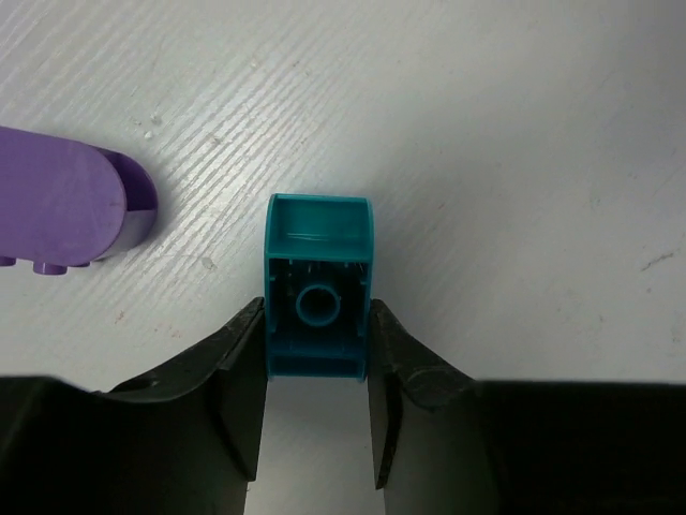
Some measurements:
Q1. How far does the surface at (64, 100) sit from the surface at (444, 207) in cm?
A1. approx. 14.6 centimetres

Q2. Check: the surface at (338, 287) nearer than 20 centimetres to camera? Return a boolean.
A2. true

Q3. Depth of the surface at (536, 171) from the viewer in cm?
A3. approx. 16.9 centimetres

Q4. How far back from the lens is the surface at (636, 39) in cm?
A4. approx. 16.5 centimetres

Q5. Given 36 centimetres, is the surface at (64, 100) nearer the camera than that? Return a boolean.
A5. true

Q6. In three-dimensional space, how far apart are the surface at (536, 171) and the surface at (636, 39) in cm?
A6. approx. 6.4 centimetres

